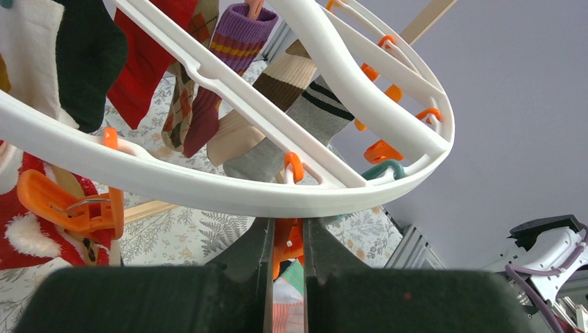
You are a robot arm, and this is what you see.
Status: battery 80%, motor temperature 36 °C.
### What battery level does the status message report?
The battery level is 80%.

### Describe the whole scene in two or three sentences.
A white plastic hanging rack with orange and teal clips fills much of the view, with socks and other fabric items hanging around it. Dark gripper fingers reach in from the bottom edge, close to an orange clip. Behind the rack are a pale patterned surface and a plain greyish wall.

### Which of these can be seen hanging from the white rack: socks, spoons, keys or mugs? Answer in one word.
Socks

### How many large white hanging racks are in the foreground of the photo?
One rack

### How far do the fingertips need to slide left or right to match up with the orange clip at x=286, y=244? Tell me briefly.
2 mm left, approximately.

